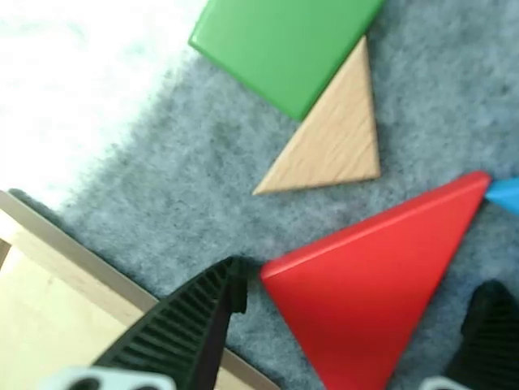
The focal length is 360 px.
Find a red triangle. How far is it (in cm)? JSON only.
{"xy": [380, 275], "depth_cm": 10.5}
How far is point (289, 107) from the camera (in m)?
0.092
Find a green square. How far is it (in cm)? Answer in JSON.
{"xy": [283, 41], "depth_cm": 8.8}
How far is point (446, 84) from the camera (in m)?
0.094
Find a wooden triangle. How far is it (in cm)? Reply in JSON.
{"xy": [332, 147], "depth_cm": 9.4}
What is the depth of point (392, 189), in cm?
10.5
